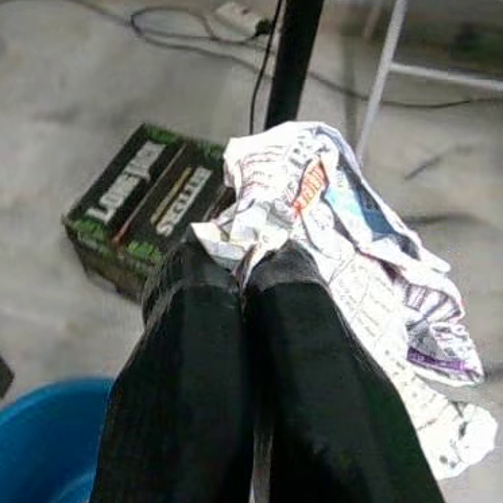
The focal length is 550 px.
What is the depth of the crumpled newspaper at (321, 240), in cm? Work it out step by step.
True size ≈ 7.9 cm
Endpoints: (227, 147), (468, 385)
Size in the image = sqrt((468 - 227)^2 + (385 - 147)^2) = 339 px
Distance from the camera = focal length * true size / size in the image = 550 * 7.9 / 339 = 12.8 cm
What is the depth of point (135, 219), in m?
0.760
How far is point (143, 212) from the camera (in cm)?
76.4
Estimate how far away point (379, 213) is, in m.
0.131
